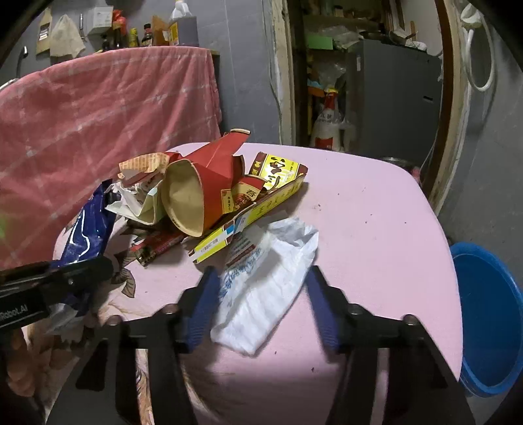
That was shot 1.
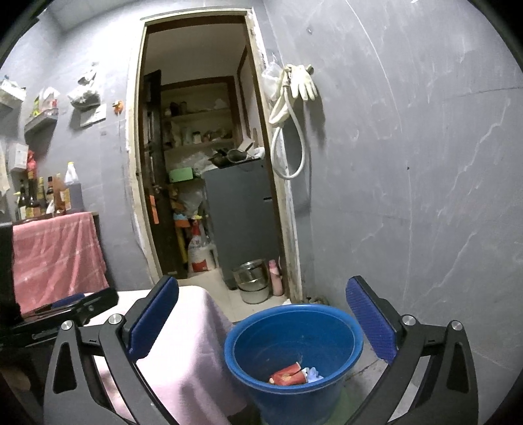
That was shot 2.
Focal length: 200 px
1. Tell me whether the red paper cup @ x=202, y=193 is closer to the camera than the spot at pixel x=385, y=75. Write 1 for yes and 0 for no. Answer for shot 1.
1
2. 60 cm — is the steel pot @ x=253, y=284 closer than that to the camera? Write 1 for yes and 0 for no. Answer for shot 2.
0
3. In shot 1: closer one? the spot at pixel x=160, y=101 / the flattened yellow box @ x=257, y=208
The flattened yellow box @ x=257, y=208.
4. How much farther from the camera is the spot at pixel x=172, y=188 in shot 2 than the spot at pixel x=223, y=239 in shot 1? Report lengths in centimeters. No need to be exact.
169 cm.
